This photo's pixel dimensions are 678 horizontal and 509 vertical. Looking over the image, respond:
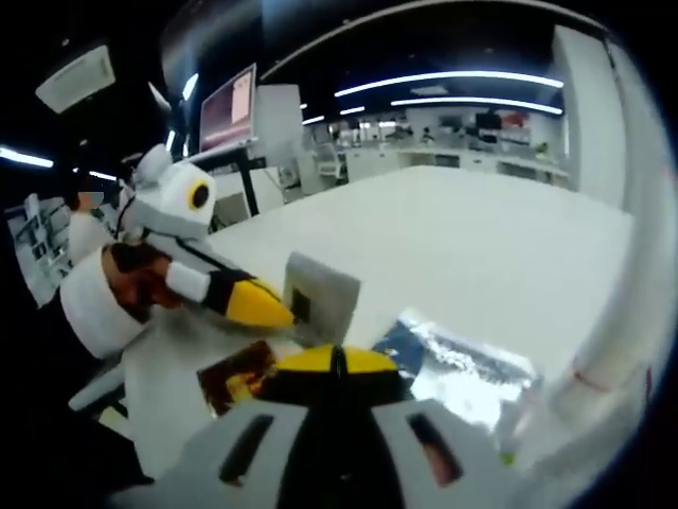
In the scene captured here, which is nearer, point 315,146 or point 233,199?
point 233,199

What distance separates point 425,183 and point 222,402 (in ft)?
2.167

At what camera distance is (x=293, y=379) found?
78 millimetres

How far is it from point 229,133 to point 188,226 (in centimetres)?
53.3

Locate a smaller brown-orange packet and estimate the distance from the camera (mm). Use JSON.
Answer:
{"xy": [237, 375], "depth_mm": 129}

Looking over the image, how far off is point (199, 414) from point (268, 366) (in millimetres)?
67

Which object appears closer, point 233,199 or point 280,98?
point 233,199

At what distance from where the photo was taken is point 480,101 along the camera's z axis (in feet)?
10.657

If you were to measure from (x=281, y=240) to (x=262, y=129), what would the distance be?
4350 millimetres

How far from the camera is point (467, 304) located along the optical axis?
0.166 metres

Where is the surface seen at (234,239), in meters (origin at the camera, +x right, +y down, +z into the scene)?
(-0.193, -0.023, 0.382)

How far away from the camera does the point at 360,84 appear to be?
3.964 metres

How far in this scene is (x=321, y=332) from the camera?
141 millimetres

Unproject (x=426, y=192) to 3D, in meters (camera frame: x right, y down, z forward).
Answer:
(0.219, -0.146, 0.509)

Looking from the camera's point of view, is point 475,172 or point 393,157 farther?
point 393,157

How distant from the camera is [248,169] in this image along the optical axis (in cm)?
70.5

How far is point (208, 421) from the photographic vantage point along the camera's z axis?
9.4 centimetres

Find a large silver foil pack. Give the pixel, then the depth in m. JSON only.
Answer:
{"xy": [466, 366], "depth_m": 0.113}

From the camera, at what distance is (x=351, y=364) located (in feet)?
0.300
